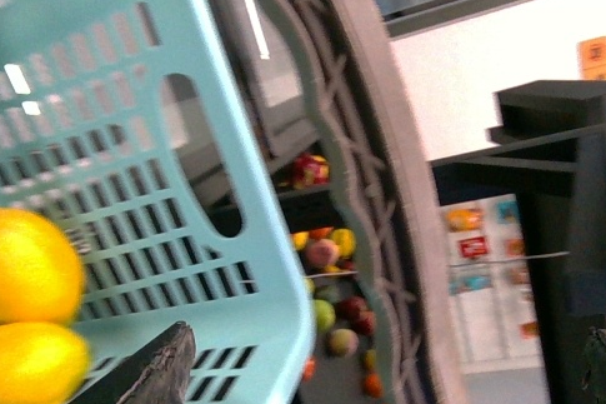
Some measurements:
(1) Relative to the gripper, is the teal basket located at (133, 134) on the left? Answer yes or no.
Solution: yes
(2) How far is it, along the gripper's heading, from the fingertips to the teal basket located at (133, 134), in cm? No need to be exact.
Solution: 23 centimeters
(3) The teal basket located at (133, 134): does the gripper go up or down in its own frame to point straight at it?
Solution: down
